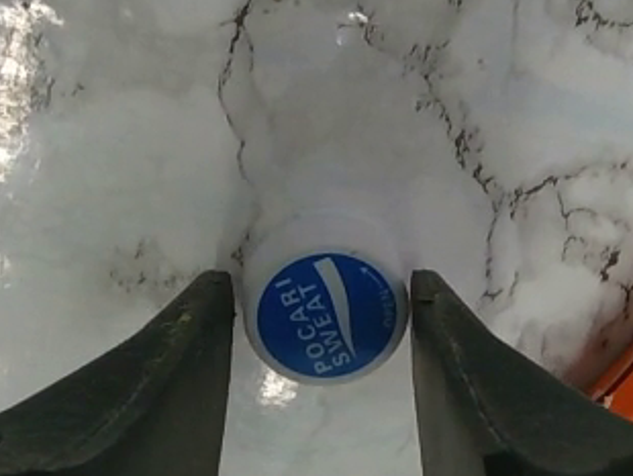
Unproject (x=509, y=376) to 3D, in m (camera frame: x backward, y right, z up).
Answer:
(-0.093, 0.022, -0.016)

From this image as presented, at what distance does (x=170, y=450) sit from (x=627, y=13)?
4.14 inches

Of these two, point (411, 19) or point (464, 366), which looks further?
point (411, 19)

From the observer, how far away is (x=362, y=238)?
146mm

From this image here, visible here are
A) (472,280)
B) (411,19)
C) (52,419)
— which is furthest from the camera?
(472,280)

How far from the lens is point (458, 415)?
0.084 meters

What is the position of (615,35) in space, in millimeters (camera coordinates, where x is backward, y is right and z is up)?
(-139, 54, 36)

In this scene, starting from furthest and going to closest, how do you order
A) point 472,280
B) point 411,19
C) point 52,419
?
point 472,280 > point 411,19 > point 52,419

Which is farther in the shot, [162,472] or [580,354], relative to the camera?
[580,354]

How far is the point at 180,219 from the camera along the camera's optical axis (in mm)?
149

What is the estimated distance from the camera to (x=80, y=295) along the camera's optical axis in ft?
0.507

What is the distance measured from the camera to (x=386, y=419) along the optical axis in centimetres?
16.8

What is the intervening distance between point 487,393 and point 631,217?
80 mm

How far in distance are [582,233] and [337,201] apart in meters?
0.048

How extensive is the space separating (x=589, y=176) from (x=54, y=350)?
108 millimetres

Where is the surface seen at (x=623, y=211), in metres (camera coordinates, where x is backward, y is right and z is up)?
(-0.153, 0.060, 0.005)

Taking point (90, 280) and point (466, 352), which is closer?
point (466, 352)

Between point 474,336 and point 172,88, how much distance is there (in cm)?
6.9

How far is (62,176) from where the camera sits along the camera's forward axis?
14.5cm

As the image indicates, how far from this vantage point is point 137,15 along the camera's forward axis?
0.443ft

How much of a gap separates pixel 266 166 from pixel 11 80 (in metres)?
0.046

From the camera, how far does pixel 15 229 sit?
149 millimetres

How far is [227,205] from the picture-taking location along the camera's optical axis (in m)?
0.149
